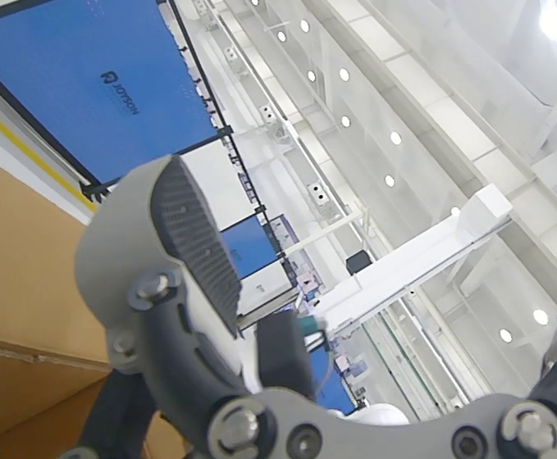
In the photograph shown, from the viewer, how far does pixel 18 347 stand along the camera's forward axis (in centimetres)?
39.7

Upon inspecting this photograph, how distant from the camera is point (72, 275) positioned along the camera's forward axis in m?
0.452

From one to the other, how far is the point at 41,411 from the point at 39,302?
0.209 metres

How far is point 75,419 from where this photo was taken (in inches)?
21.85

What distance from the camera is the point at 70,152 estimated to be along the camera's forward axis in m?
2.876

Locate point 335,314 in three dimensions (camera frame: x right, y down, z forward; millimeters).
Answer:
(810, 1206, 5748)

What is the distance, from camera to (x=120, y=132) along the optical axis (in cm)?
287.9

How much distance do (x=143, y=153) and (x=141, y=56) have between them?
83.9 cm

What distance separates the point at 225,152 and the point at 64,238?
3.084 m

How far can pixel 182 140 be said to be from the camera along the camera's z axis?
10.331ft

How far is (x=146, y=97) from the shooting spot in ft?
8.904

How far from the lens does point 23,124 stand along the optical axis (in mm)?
2579

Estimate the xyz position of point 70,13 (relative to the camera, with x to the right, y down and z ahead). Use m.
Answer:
(-1.063, -1.096, 2.123)

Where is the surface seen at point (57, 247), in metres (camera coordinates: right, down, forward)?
(-0.202, 0.015, 0.426)

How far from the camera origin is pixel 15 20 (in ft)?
6.826
